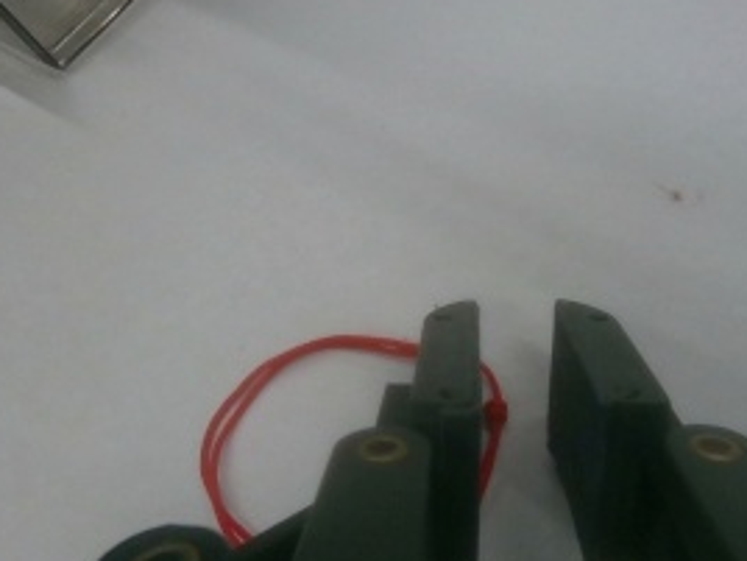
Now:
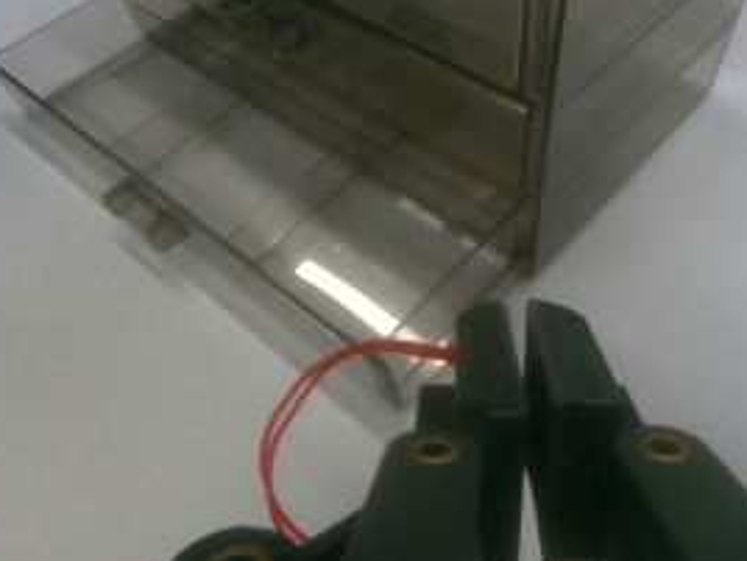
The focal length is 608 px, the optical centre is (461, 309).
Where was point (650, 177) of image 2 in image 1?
out of view
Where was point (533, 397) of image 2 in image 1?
on the gripper
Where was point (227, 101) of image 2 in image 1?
out of view
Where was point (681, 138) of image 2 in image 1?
out of view
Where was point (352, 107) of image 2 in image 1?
out of view
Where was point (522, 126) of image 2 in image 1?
out of view
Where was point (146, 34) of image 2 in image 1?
out of view
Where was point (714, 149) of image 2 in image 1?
out of view
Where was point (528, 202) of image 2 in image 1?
out of view
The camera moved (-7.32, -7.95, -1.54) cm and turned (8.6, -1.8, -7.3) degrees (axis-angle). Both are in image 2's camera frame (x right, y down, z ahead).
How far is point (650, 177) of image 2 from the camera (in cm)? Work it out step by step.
In image 1: out of view, so can't triangulate
Depth ≈ 23.3 cm
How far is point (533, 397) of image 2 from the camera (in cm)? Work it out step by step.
In image 1: it moves with the camera, so can't triangulate
Depth ≈ 8.6 cm
